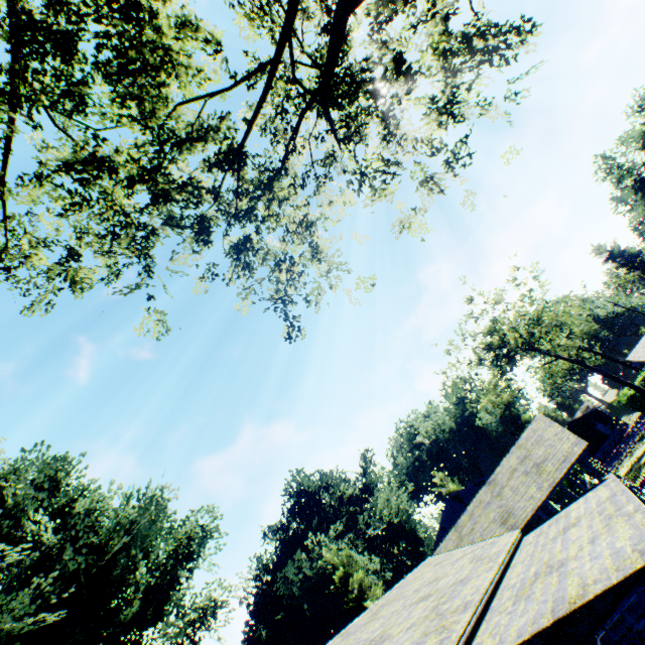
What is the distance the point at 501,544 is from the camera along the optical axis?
11.8m

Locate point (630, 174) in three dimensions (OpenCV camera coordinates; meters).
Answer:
(74.53, -35.74, 78.06)

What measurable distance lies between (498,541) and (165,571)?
1222 inches

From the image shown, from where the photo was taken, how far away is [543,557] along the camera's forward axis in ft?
26.2

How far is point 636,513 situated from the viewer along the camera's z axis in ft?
20.4

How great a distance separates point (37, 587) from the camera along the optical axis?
76.4 ft

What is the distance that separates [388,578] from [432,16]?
1924 inches

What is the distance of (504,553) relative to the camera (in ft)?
33.6

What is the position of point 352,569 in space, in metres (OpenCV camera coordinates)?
(3.15, 26.23, 34.19)

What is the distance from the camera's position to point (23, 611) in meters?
18.4

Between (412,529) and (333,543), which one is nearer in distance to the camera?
(333,543)

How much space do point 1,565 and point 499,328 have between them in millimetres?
48786

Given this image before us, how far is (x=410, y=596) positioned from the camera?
11.6 meters

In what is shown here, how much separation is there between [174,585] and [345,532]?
886 inches

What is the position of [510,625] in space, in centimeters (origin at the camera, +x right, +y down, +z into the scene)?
(330, 532, 566)

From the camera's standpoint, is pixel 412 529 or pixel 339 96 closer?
pixel 339 96

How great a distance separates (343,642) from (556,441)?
1170 cm

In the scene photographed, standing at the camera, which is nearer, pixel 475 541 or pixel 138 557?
pixel 475 541

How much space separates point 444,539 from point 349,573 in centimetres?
1967

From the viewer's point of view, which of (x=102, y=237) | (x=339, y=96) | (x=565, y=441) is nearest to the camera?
(x=102, y=237)

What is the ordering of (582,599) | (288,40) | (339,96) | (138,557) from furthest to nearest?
(138,557) > (339,96) > (288,40) > (582,599)

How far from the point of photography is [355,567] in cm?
3447

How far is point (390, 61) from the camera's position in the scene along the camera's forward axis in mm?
7848
